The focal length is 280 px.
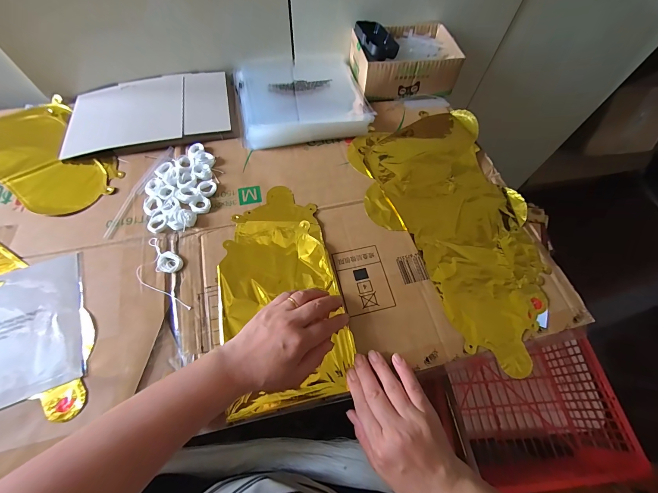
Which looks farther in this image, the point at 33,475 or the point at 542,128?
the point at 542,128

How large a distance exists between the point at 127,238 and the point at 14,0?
0.481m

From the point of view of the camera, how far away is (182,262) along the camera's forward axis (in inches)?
15.21

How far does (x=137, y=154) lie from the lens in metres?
0.481

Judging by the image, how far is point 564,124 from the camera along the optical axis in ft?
3.362

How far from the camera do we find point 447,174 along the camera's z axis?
455 mm

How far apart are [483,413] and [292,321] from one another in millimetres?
632

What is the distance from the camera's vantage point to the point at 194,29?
72.3 cm

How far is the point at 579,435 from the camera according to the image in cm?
65.5

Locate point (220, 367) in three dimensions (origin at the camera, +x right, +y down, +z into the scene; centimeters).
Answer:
(-10.6, 11.9, 27.9)

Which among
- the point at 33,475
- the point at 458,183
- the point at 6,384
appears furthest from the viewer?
the point at 458,183

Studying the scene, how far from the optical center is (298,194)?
44.3 cm

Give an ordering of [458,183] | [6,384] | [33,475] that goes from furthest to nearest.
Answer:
[458,183]
[6,384]
[33,475]

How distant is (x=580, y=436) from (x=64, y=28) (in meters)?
1.392

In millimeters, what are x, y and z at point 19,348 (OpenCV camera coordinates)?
(-357, 117, 327)

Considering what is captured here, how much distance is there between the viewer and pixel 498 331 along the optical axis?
0.366 m

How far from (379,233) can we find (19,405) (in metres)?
0.461

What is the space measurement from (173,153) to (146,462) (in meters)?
0.432

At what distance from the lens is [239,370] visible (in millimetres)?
281

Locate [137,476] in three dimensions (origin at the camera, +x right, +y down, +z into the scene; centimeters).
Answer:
(-15.6, 18.8, 23.3)

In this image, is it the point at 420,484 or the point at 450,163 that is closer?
the point at 420,484

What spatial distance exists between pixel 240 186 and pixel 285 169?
7.8 centimetres

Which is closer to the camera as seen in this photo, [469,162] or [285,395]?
[285,395]
